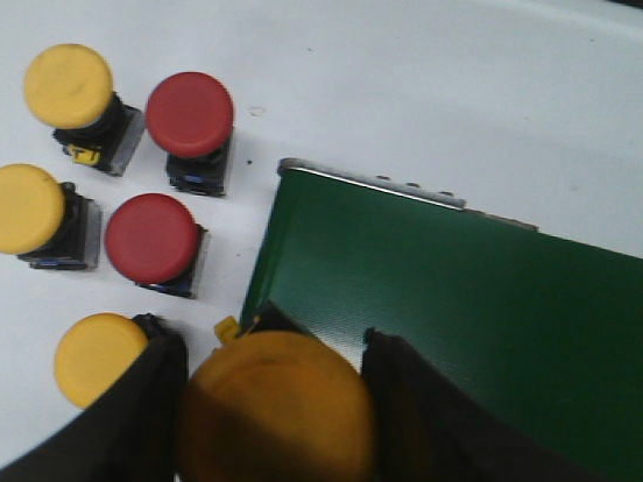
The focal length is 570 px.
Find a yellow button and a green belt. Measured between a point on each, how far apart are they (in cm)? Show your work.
Yellow button: pixel (275, 439), depth ≈ 9.9 cm
Green belt: pixel (459, 305), depth ≈ 24.0 cm
Gap across the image ≈ 7.8 cm
Depth gap = 24.0 − 9.9 = 14.1 cm
Distance = √(gap across the image² + depth gap²) = √(7.8² + 14.1²) = 16.1 cm
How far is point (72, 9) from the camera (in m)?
0.337
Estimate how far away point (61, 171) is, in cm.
32.0
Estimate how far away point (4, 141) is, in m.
0.323
